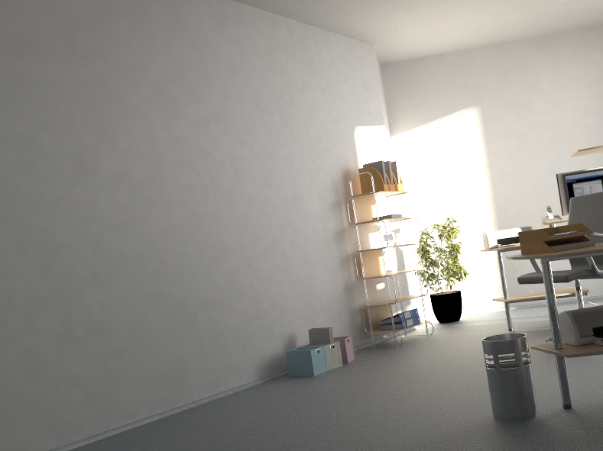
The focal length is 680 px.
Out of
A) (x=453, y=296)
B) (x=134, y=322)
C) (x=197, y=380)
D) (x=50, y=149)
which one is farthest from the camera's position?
(x=453, y=296)

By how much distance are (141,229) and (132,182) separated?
0.31m

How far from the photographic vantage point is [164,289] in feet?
14.8

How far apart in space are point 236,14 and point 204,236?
6.14 ft

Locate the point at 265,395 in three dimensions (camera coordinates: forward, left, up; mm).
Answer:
(4541, 239, -1141)

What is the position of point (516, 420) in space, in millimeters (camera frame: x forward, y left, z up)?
(3017, -974, -884)

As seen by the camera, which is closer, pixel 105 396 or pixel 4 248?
pixel 4 248

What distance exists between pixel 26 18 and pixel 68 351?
6.36ft

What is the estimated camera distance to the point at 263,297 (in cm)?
523

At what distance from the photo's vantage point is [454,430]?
303 cm

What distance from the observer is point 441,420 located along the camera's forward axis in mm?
3216

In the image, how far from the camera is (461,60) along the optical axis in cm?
765

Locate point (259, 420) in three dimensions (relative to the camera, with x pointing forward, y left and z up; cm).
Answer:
(382, 24, -110)

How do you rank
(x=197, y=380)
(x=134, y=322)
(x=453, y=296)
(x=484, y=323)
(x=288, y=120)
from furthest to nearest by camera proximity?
1. (x=453, y=296)
2. (x=484, y=323)
3. (x=288, y=120)
4. (x=197, y=380)
5. (x=134, y=322)

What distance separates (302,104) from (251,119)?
714mm

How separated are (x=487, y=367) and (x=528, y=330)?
2.71 m

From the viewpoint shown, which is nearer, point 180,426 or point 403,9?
point 180,426

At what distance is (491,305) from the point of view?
751cm

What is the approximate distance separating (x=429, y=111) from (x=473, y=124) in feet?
1.73

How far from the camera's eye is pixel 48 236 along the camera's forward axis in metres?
3.94

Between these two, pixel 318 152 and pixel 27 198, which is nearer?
pixel 27 198

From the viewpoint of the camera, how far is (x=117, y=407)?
411cm

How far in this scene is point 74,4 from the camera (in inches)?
169
